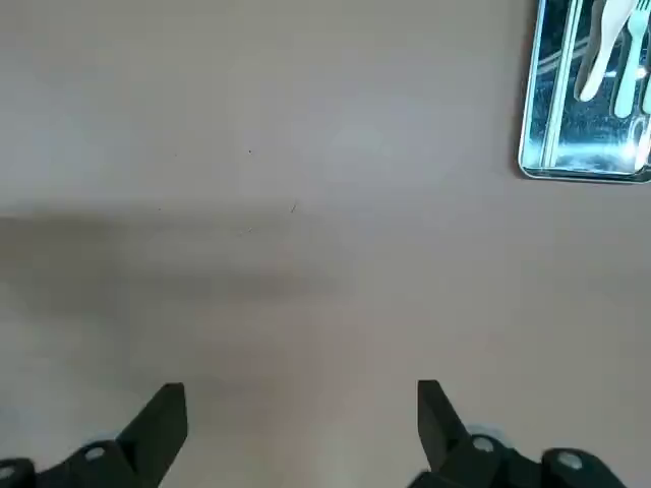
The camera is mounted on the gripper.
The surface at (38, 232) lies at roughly 56 centimetres from the camera.
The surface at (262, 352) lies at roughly 60 centimetres from the camera.
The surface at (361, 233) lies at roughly 57 centimetres from the camera.
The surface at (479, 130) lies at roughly 55 centimetres from the camera.
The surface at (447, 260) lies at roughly 58 centimetres from the camera.
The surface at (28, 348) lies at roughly 60 centimetres from the camera.
